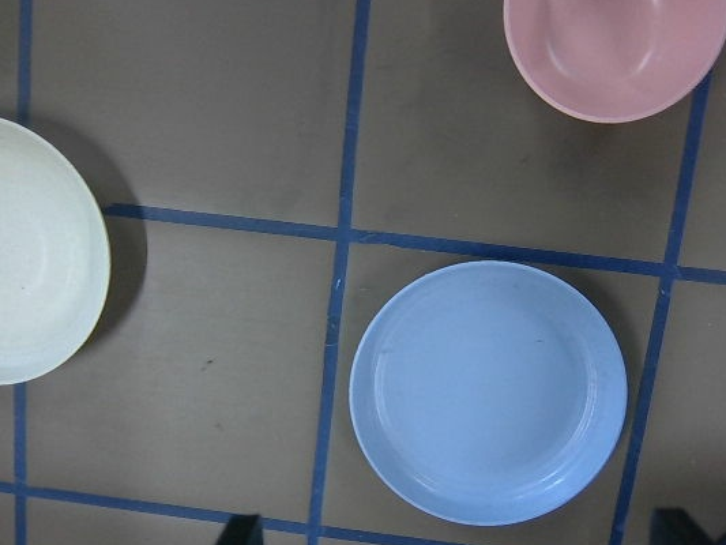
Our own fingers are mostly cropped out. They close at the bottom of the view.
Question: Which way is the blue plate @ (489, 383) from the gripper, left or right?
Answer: right

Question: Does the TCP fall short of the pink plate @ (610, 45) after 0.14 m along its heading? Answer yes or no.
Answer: yes

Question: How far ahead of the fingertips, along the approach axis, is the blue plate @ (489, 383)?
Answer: 316 mm

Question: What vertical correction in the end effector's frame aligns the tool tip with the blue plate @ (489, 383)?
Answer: 42 mm down

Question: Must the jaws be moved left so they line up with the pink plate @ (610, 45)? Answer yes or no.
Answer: no

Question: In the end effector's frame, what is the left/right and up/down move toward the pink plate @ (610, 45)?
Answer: 125 mm to the right and 197 mm up

